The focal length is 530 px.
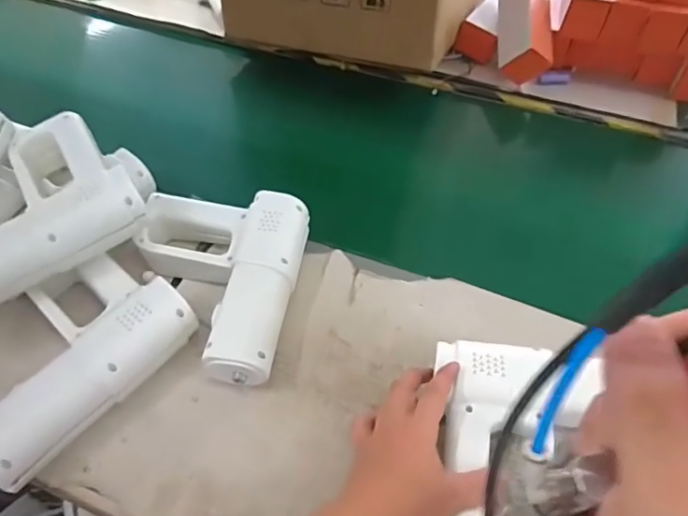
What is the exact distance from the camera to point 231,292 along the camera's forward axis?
527mm

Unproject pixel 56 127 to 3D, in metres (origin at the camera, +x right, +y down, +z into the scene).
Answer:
(-0.323, -0.146, 0.592)

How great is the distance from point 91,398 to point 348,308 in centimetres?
25.9

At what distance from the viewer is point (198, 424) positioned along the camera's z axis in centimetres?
48.4

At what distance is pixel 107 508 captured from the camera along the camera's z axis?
447 mm

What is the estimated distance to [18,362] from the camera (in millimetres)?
547

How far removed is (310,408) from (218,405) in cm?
8.6

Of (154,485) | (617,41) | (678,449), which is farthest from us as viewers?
(617,41)

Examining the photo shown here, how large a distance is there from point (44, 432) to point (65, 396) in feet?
0.10

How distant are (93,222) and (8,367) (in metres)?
0.18

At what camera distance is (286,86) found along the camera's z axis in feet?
3.23

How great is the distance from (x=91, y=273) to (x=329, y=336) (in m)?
0.25

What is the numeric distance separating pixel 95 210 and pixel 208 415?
226 mm

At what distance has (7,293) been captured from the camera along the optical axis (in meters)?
0.51

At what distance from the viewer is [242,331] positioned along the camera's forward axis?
50.6 centimetres

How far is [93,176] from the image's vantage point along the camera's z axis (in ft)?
1.79

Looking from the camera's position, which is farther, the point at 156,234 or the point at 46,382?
the point at 156,234

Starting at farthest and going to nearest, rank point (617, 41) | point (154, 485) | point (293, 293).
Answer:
1. point (617, 41)
2. point (293, 293)
3. point (154, 485)

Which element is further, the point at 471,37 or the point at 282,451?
the point at 471,37

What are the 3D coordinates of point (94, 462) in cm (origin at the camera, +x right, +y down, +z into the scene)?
(-22.5, 18.4, 47.5)

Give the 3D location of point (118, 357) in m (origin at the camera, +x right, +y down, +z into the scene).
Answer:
(-0.202, 0.089, 0.473)

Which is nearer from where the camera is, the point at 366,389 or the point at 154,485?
the point at 154,485

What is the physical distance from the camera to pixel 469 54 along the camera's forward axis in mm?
896
